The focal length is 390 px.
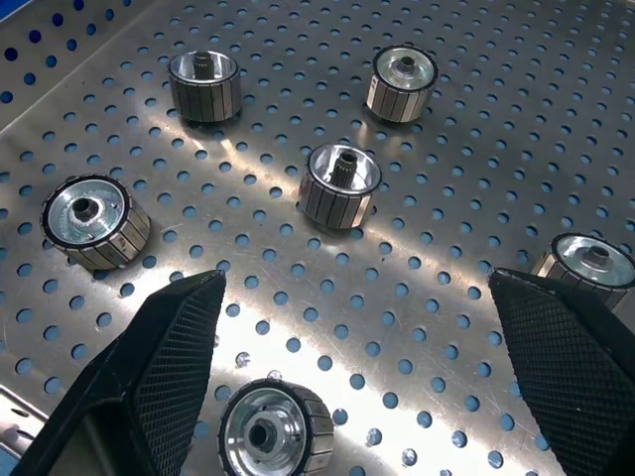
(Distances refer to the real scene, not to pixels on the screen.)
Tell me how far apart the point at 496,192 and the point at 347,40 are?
5.83 inches

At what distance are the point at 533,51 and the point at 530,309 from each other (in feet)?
0.922

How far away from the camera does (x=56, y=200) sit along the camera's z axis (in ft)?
0.569

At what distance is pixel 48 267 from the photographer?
7.47 inches

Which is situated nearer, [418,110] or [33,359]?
[33,359]

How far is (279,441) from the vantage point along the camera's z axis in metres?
0.137

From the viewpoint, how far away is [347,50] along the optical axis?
0.272 metres

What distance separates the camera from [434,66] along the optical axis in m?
0.228

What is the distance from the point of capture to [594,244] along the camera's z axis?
0.190 m

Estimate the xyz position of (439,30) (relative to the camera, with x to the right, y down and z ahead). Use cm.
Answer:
(9.5, -15.4, 29.1)

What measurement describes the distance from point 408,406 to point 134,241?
0.475ft

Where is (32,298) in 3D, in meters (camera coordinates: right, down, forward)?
(-0.130, 0.029, 0.182)

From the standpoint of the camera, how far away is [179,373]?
72 mm

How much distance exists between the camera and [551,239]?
218 mm

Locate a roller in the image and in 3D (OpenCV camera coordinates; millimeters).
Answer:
(270, 431), at (-14, 68, 136)

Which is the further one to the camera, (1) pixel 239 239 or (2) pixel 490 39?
(2) pixel 490 39

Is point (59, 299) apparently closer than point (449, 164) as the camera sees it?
Yes

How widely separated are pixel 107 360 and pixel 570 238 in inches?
8.12
